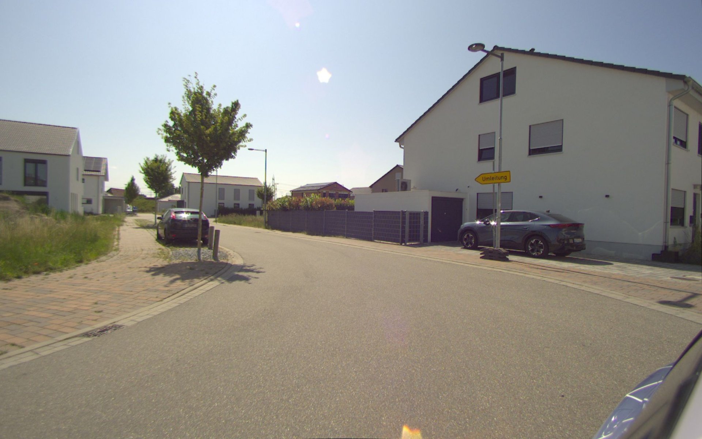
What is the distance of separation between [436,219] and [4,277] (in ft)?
50.2

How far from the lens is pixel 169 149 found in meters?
12.1

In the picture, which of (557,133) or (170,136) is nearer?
(170,136)

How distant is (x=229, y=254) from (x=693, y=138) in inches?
706

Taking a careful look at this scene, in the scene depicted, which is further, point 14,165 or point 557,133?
point 14,165

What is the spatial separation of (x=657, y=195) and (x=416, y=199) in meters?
9.00

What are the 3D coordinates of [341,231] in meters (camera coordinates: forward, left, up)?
(20.49, 0.28, -0.88)

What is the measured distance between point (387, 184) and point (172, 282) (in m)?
58.6

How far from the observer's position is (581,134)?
14458mm

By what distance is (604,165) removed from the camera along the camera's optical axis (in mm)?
13792

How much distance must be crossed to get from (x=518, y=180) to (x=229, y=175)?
6420 cm

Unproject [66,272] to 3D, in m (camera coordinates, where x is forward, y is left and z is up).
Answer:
(8.04, 6.21, -1.22)

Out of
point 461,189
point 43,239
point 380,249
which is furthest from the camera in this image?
point 461,189

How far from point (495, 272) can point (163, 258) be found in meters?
9.29

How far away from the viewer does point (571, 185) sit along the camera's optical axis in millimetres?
14761

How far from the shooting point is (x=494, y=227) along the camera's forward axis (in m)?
13.6

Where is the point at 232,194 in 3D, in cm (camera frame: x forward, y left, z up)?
(6876, 2162, 389)

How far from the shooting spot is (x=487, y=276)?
337 inches

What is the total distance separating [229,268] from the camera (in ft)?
31.9

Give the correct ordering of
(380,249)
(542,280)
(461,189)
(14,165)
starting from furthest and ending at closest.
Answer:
(14,165) > (461,189) > (380,249) > (542,280)

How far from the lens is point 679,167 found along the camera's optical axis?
13.1 meters

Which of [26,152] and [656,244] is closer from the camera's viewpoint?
[656,244]

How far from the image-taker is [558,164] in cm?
1514
